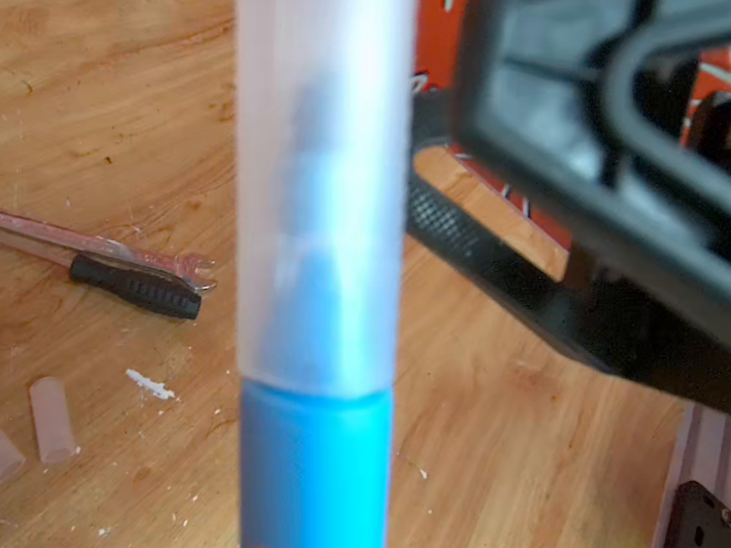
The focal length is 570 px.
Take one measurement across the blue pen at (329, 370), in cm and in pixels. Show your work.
Physical size ≈ 1.4 cm
Edges: (240, 368), (394, 372)
Apparent size = √((394 - 240)² + (372 - 368)²) = 154 px
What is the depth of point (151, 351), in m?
0.318
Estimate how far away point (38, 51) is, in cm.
41.0
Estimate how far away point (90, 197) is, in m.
0.359
